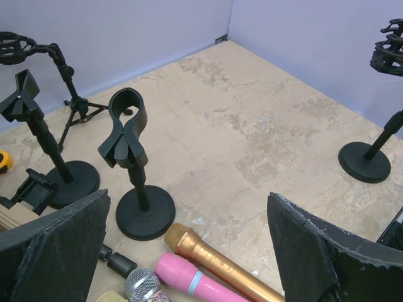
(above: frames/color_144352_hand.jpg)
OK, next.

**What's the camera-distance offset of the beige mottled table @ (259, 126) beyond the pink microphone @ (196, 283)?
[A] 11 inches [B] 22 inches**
A

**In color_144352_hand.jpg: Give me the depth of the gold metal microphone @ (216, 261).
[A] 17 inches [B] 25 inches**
A

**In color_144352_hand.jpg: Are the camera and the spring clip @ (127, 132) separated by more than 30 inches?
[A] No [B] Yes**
A

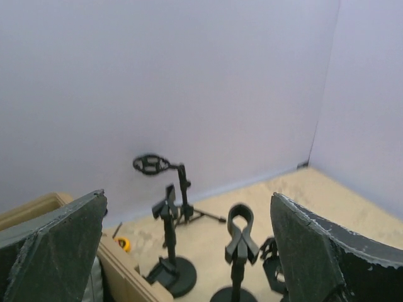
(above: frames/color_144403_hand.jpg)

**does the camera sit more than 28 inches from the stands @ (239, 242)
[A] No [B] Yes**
A

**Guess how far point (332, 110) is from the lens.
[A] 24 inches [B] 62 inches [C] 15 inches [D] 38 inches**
D

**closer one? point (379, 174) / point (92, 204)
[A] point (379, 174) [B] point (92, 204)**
B

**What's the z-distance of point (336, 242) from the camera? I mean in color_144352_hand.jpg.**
3 inches.

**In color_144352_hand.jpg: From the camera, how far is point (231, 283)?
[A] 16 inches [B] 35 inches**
A

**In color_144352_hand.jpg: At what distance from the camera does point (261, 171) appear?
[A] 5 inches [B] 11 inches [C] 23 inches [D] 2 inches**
C

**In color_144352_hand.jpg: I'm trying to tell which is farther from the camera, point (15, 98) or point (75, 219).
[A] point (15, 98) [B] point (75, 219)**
A

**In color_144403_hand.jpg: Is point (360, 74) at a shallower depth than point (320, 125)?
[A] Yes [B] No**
A

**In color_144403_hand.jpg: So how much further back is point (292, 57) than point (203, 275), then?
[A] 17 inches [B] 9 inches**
B

